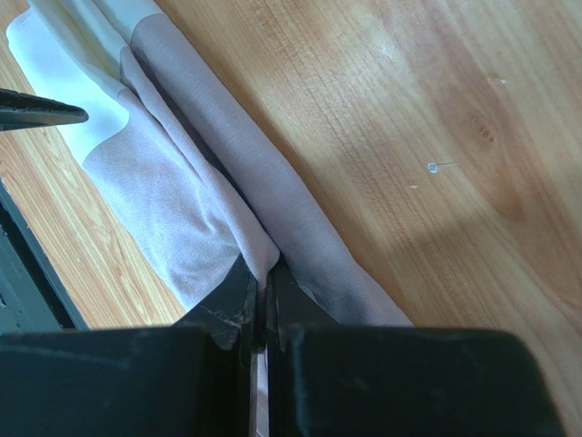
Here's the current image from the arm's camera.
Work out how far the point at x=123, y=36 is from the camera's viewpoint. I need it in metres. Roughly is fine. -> Close to 0.15 metres.
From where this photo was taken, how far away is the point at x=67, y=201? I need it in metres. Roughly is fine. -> Looks like 0.22 metres.
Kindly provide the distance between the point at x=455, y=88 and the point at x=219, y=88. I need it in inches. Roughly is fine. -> Best guess: 3 inches.
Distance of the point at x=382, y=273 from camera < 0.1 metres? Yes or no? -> no
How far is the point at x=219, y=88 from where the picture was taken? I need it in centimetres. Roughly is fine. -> Close to 14 centimetres.
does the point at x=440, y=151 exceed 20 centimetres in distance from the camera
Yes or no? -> no
